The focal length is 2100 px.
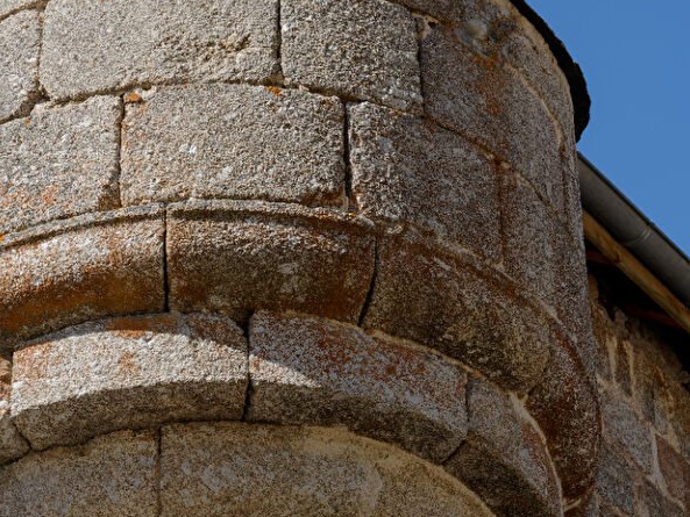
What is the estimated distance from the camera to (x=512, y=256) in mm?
3424

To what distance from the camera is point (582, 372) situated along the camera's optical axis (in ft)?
11.6

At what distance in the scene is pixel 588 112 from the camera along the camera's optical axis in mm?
4140

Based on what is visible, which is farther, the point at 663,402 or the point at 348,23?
the point at 663,402

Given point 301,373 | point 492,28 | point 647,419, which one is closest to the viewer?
point 301,373

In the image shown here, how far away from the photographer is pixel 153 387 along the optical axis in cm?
310

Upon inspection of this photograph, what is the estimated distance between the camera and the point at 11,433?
317cm

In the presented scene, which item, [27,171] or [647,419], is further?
[647,419]

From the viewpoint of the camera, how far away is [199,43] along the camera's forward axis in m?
3.39

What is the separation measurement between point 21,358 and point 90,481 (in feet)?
0.73

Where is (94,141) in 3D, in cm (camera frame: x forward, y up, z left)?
(330, 18, 39)

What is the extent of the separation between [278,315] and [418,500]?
0.36m

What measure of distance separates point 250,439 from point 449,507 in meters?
0.35

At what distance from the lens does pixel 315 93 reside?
336cm

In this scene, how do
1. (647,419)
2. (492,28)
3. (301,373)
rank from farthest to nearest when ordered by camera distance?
(647,419) > (492,28) > (301,373)

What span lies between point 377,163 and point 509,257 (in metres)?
0.28

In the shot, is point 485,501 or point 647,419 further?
point 647,419

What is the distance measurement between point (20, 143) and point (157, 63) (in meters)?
0.25

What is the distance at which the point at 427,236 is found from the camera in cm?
328

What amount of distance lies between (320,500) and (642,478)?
210 cm

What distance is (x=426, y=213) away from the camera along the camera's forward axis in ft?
10.9

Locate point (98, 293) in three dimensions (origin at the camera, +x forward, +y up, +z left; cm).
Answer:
(316, -5, 37)

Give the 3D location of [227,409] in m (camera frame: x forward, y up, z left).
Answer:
(3.13, -0.22, 0.17)
